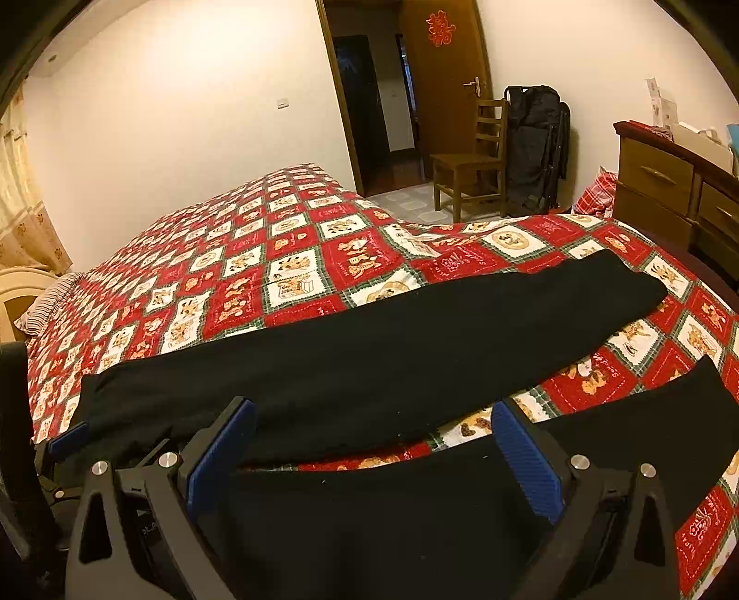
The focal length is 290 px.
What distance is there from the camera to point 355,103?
9.742 ft

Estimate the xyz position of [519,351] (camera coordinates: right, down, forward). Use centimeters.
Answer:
(12.1, 2.7, 21.1)

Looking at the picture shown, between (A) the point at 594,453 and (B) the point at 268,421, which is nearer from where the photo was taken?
(A) the point at 594,453

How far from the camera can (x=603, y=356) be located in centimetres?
19.2

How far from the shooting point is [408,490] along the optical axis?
5.94 inches

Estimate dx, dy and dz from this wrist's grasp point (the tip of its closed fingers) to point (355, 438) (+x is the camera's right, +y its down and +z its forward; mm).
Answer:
(-13, 50, 62)

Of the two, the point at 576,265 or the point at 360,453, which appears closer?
the point at 360,453

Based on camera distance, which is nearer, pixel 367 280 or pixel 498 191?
pixel 367 280

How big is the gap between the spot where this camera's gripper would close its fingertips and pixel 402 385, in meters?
0.09

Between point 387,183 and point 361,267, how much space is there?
2.73 m

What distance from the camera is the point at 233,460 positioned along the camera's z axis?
8.3cm

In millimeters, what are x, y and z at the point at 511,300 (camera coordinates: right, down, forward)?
(136, -17, 255)

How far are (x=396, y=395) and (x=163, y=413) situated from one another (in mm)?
244

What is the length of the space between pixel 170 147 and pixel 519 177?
2.48 meters

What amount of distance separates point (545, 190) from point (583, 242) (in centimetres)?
135.1

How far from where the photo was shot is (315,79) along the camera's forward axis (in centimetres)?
162.0

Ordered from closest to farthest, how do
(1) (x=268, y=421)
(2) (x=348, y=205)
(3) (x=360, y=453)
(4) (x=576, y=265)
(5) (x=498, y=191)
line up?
(3) (x=360, y=453), (1) (x=268, y=421), (4) (x=576, y=265), (2) (x=348, y=205), (5) (x=498, y=191)

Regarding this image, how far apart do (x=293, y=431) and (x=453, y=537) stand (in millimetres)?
141

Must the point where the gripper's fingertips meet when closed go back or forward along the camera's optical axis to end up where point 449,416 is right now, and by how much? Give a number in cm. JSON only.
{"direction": "forward", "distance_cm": 5.6}

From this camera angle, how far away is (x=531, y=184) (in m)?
1.37

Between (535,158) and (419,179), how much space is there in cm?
168.2

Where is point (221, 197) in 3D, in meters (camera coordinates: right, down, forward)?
(-0.729, -0.583, 1.144)

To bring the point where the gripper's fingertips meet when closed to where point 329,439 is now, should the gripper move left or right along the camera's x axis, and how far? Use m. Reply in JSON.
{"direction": "left", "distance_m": 0.033}

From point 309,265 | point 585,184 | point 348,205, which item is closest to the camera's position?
point 309,265

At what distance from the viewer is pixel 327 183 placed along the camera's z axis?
81.9 cm

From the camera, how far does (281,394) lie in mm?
229

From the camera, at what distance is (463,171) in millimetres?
1533
